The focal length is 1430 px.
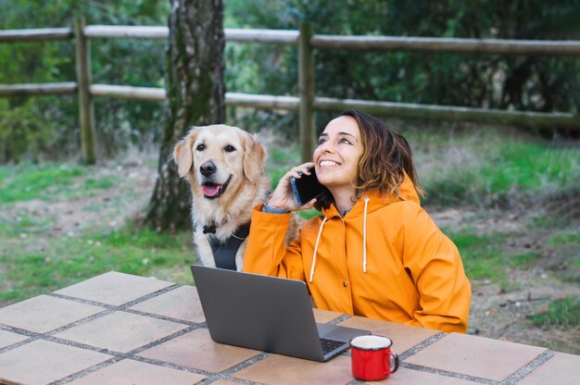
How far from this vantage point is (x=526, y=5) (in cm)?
1343

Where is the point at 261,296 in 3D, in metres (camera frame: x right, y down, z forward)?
(-0.08, 0.28, 3.83)

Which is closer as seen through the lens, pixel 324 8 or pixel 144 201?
pixel 144 201

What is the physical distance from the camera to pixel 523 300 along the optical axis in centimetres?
831

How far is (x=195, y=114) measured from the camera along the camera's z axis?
10.5 meters

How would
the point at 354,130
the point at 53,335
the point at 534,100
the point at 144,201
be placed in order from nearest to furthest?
1. the point at 53,335
2. the point at 354,130
3. the point at 144,201
4. the point at 534,100

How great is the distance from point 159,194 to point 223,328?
22.1 ft

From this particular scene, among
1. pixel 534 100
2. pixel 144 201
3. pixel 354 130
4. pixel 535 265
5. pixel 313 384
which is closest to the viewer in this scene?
pixel 313 384

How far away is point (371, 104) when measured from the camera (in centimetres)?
1236

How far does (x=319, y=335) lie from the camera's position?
3.91 meters

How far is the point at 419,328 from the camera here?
13.8 feet

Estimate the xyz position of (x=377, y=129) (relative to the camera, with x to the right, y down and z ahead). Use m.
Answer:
(0.32, -0.23, 5.24)

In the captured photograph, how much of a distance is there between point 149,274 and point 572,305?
2.95 metres

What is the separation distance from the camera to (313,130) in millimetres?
13164

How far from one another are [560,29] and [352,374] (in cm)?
377

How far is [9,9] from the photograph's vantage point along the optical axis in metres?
17.6

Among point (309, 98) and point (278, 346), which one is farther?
point (309, 98)

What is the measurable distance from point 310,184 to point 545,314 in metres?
2.81

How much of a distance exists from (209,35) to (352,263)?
5.71 m

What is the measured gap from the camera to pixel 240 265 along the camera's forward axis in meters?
6.43

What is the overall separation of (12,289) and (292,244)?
3.91 meters

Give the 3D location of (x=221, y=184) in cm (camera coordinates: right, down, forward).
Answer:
(-32, -4, 670)
